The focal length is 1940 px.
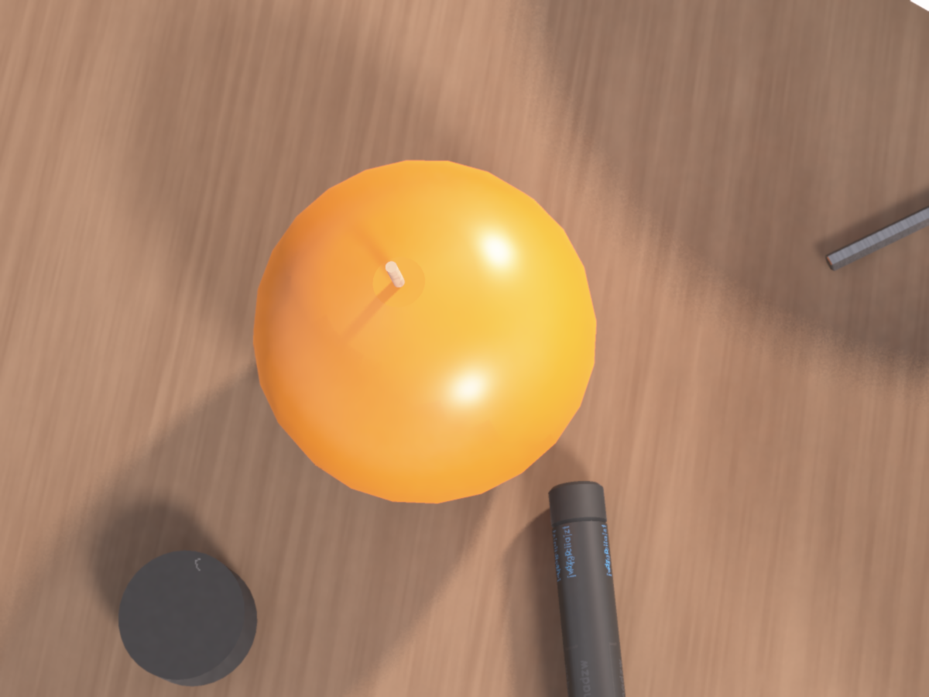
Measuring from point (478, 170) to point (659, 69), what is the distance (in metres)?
0.08

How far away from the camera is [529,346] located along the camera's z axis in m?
0.43

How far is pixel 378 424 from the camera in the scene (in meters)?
0.43

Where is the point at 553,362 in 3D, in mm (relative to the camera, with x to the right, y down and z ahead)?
(20, 3, 433)

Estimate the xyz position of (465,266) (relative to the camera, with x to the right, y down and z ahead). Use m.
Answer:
(0.000, -0.018, 0.425)

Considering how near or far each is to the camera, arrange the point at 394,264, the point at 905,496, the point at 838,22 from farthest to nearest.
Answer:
1. the point at 838,22
2. the point at 905,496
3. the point at 394,264

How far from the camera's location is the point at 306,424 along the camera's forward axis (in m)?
0.44

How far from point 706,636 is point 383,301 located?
119 millimetres

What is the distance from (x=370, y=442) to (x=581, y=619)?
71 millimetres

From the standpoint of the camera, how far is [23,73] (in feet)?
1.76

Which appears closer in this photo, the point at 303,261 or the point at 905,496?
the point at 303,261

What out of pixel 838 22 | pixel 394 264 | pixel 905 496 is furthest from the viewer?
pixel 838 22

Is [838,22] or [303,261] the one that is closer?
[303,261]

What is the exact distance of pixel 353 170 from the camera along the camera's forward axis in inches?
20.27

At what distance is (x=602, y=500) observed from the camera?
471mm

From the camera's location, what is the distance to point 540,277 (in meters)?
0.43

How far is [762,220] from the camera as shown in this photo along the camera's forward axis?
19.52 inches

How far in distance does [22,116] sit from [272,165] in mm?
73

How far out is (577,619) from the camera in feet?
1.51

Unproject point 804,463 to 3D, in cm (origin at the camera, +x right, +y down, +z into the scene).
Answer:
(8.4, 2.8, 47.6)

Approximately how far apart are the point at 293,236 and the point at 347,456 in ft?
0.17

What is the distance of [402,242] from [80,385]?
4.83 inches
